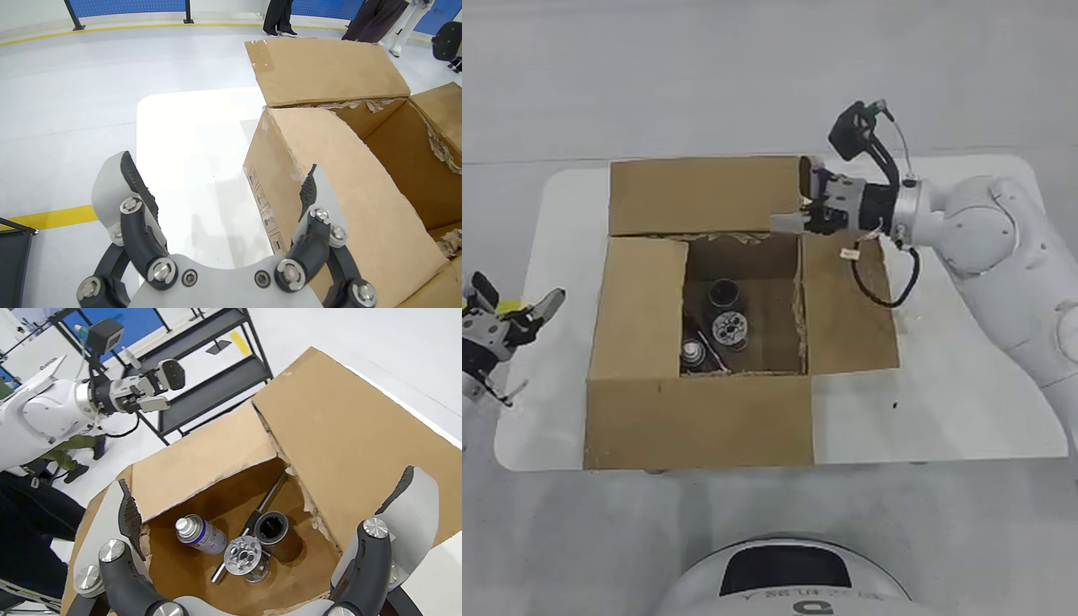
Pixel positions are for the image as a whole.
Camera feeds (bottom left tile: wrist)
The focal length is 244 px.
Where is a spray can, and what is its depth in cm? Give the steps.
Position in the image: (200, 535)
Edge pixels: (194, 548), (207, 522)
Size in pixels = √((207 - 194)² + (548 - 522)²) = 29 px
Physical size ≈ 4.1 cm
Depth = focal length · physical size / size in pixels = 244 · 4.1 / 29 = 34.5 cm
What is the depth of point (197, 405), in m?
1.476
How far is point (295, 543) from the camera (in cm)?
35.0
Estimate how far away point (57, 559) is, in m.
0.900
